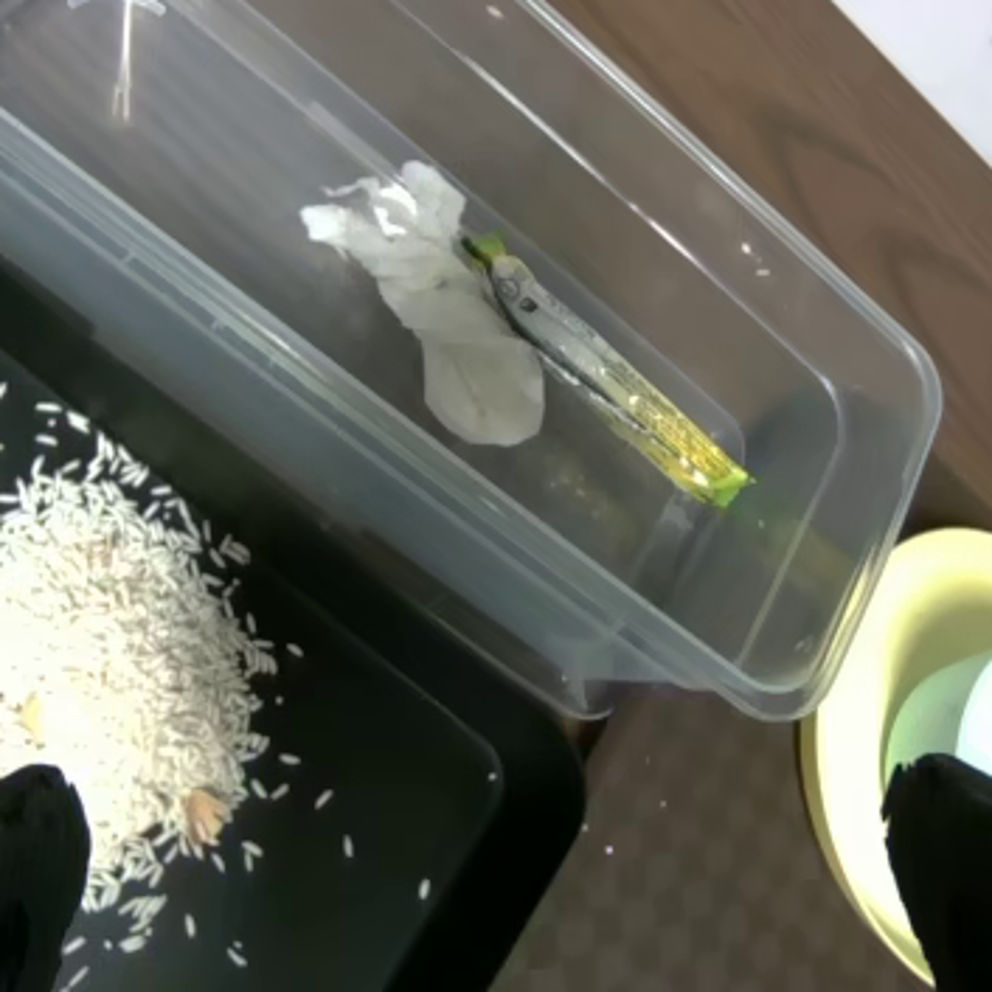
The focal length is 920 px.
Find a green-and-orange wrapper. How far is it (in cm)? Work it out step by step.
Pixel: (614, 403)
Endpoints: (467, 251), (732, 498)
Apparent span = sqrt((732 - 467)^2 + (498 - 251)^2) = 362 px
True span: about 12.9 cm
Depth = focal length * true span / apparent span = 920 * 12.9 / 362 = 32.8 cm
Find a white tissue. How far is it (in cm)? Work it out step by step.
Pixel: (428, 302)
Endpoints: (360, 179), (537, 432)
Apparent span = sqrt((537 - 360)^2 + (432 - 179)^2) = 309 px
True span: about 10.5 cm
Depth = focal length * true span / apparent span = 920 * 10.5 / 309 = 31.3 cm
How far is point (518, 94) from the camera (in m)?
0.298
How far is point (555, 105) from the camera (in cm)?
28.9
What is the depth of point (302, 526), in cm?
28.6
